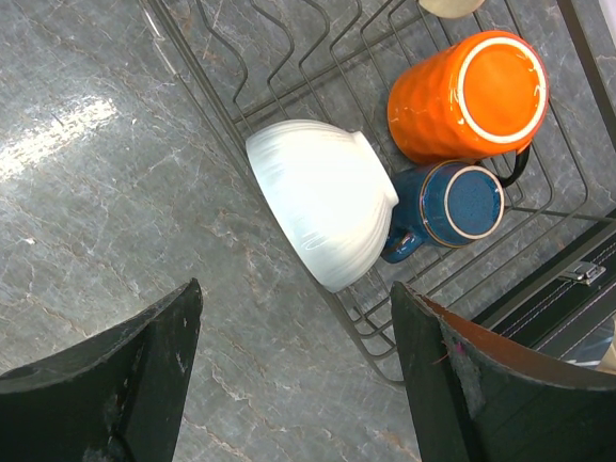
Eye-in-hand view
Work out how far the dark blue mug located at (455, 205) is from the white bowl located at (324, 202). (Unit: inches) A rough figure will do. Digits only.
4

How far into the scene is the white bowl located at (324, 202), counting from the camera in inches? A rough figure will do. Digits only.
9

which is deeper the orange cup located at (463, 98) or the spot at pixel (344, 305)
spot at pixel (344, 305)

